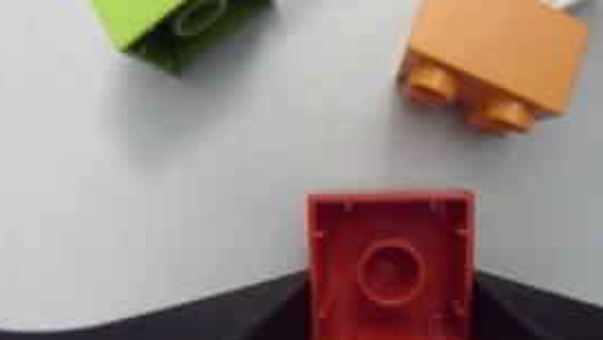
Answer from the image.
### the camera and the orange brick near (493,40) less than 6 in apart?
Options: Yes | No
Yes

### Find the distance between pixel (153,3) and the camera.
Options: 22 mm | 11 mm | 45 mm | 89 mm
89 mm

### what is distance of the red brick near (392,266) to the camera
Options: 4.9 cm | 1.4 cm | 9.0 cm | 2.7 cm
9.0 cm

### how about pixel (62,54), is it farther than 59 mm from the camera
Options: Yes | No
Yes

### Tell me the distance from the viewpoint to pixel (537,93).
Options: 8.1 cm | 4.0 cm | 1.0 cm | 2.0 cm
8.1 cm

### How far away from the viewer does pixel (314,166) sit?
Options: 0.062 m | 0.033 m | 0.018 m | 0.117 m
0.117 m

